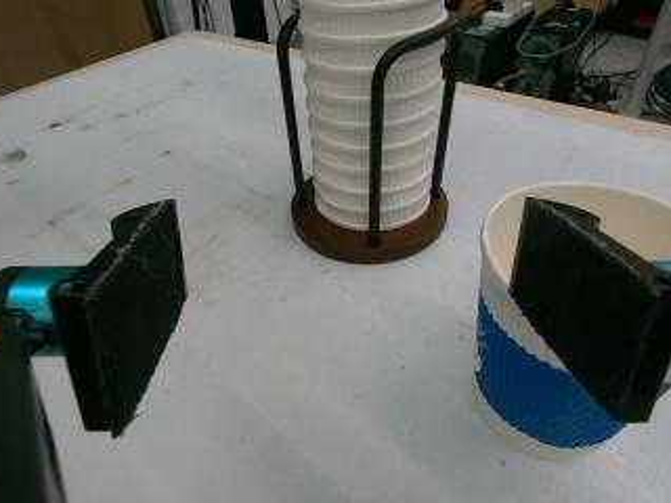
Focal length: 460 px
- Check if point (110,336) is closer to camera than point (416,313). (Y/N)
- Y
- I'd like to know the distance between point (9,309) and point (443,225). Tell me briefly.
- That's roughly 10.1 inches.
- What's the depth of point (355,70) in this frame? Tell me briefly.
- Its depth is about 8.7 inches.
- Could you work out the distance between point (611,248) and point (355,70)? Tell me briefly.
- roughly 6.7 inches
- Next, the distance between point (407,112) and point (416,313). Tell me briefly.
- approx 4.2 inches
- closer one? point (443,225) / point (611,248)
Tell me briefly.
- I'd say point (611,248).
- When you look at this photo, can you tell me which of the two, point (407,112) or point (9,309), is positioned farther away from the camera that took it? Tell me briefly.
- Point (407,112), it's more distant.
